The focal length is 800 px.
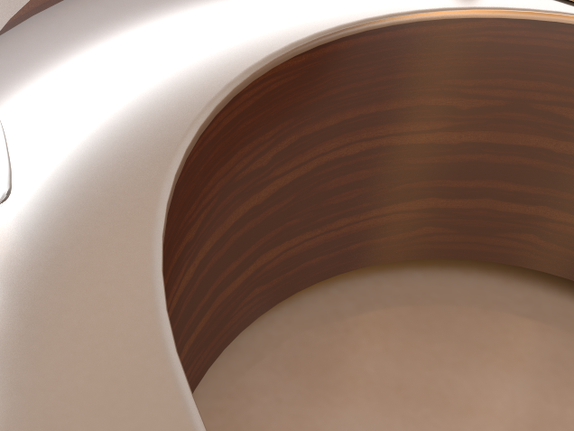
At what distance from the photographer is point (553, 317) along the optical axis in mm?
2129

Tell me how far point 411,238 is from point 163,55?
943mm

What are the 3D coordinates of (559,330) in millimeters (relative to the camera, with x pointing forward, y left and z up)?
(2094, -717, -302)

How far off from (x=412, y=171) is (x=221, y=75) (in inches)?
28.2

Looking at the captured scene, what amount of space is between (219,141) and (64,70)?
0.28 metres

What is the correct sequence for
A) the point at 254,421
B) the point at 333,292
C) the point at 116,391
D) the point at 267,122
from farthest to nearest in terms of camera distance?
the point at 333,292, the point at 254,421, the point at 267,122, the point at 116,391

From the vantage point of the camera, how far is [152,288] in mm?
950

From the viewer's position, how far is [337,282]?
2150mm

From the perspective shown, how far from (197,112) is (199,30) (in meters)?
0.26

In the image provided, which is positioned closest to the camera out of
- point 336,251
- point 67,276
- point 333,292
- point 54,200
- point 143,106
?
point 67,276

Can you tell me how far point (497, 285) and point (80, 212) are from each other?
145 centimetres

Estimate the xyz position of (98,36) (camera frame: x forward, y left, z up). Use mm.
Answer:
(1384, 324, 308)

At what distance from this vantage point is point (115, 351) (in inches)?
34.5

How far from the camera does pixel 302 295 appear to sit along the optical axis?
82.7 inches

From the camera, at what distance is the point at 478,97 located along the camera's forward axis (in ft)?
5.89

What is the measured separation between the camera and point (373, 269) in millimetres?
2201

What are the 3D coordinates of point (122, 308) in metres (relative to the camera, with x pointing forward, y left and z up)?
(0.92, 0.19, -0.11)

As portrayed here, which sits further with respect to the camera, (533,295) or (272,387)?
(533,295)

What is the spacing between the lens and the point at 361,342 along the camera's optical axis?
2.00 meters

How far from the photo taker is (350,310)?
208cm

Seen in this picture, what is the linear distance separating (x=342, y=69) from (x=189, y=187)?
47 cm

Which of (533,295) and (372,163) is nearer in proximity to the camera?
(372,163)

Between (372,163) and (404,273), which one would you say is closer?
(372,163)
